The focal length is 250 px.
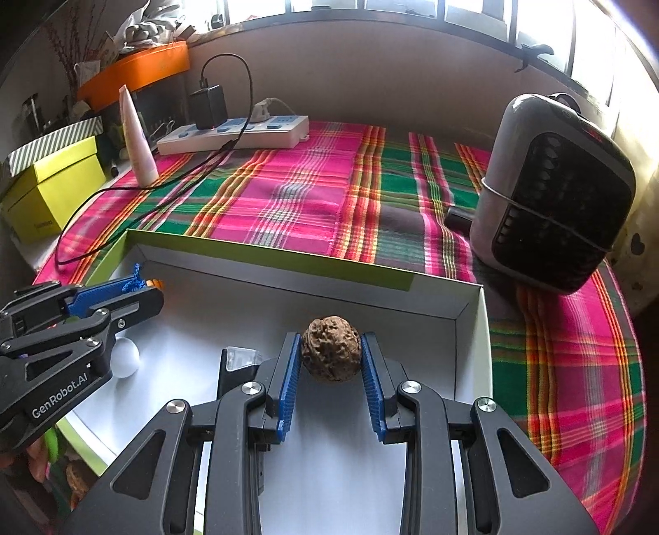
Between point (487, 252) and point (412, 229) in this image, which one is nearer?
point (487, 252)

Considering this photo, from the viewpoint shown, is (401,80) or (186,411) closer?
(186,411)

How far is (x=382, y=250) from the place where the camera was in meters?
0.176

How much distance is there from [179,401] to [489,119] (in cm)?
53.5

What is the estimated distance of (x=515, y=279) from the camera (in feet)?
0.506

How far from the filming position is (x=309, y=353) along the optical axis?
10.8cm

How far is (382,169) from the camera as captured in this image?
254mm

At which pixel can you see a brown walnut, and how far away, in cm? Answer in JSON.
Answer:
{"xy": [330, 354], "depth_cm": 10.3}

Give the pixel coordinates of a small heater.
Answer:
[552, 194]

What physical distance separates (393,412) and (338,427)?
47 mm

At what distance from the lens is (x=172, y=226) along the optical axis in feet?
0.648

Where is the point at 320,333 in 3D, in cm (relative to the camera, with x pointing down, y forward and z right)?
(2.5, 10.7, -0.3)

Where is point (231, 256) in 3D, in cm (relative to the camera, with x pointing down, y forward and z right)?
(-1.1, 14.0, -5.6)

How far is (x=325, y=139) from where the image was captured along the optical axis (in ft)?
1.011

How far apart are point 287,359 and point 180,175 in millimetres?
296

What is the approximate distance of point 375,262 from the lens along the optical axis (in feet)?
0.555

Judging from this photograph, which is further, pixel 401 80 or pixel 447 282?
pixel 401 80

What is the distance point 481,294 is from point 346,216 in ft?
0.396

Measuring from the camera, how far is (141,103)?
30.3 cm
